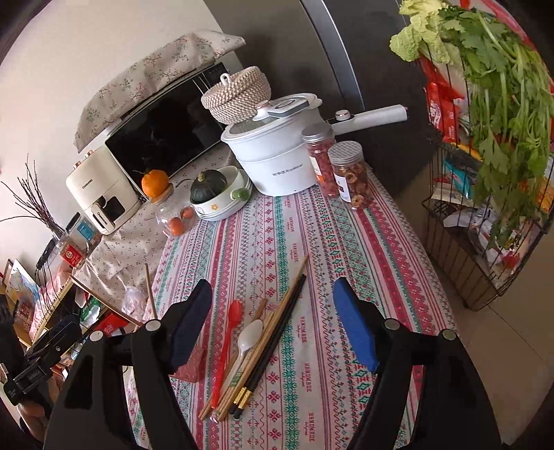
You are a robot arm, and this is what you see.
closer to viewer the red spoon @ (235, 308) vs the white spoon @ (251, 335): The white spoon.
true width of the green squash @ (210, 183): 3.8 in.
Euclidean the white spoon @ (251, 335)–the green squash @ (210, 183): 14.1 in.
